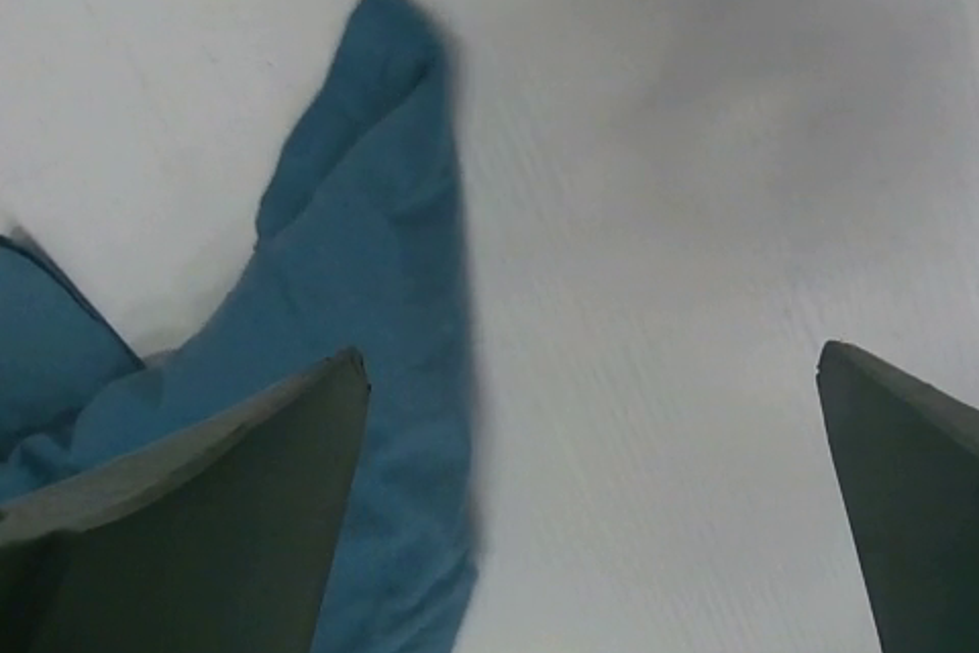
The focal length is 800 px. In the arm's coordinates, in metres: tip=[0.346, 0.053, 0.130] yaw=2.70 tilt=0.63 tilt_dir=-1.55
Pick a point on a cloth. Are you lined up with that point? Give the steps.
Cloth: at (357, 260)
Spot straight below the gripper: (707, 191)
Error right in the picture ≈ -0.124 m
Error up in the picture ≈ -0.030 m
Picture right, in the arm's axes = (cos(yaw), sin(yaw)) = (cos(2.70), sin(2.70)) = (-0.904, 0.427)
Picture up, in the arm's axes = (-sin(yaw), cos(yaw)) = (-0.427, -0.904)
Move = error right × picture right + error up × picture up = -0.124 × (-0.904, 0.427) + (-0.030) × (-0.427, -0.904) = (0.125, -0.026) m
Goal = tip + move = (0.346, 0.053) + (0.125, -0.026) = (0.471, 0.027) m
Distance to move = √(0.125² + (-0.026)²) = 0.128 m
Lined up (within 0.02 m)? 0.128 ≥ 0.02, so no
